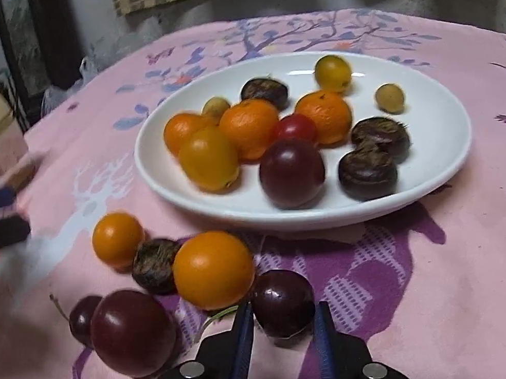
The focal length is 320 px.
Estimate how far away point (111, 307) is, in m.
0.121
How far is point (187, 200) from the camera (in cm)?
15.8
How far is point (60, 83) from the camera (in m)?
1.158
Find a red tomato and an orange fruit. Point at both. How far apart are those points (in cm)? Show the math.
Red tomato: pixel (295, 126), depth: about 19.2 cm
Orange fruit: pixel (212, 269), depth: about 13.4 cm
Offset across the image: about 9.1 cm
Depth offset = 19.2 - 13.4 = 5.8 cm
Distance = sqrt(offset across the image^2 + depth offset^2) = sqrt(9.1^2 + 5.8^2) = 10.8 cm
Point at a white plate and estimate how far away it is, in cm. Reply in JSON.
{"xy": [437, 121], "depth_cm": 21.7}
